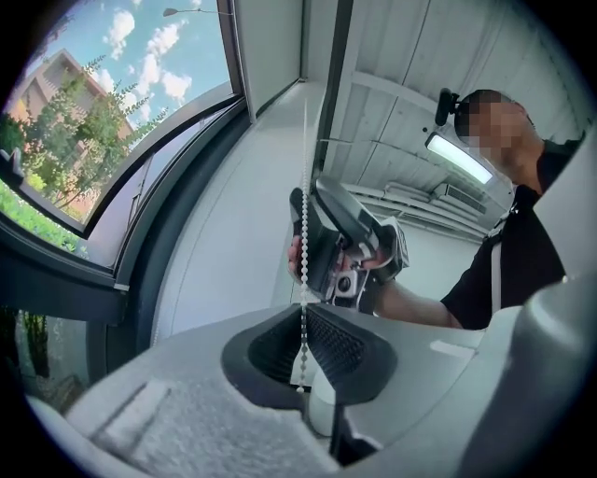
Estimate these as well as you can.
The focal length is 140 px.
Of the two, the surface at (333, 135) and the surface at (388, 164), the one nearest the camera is the surface at (333, 135).
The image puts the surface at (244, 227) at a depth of 0.25 m.
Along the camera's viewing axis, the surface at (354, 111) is 1.08 m out.
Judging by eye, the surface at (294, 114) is 0.45 m from the camera.
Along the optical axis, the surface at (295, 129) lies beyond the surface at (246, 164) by 0.07 m.
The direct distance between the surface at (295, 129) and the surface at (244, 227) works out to 0.38 m.
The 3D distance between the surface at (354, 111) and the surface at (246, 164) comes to 1.49 m.
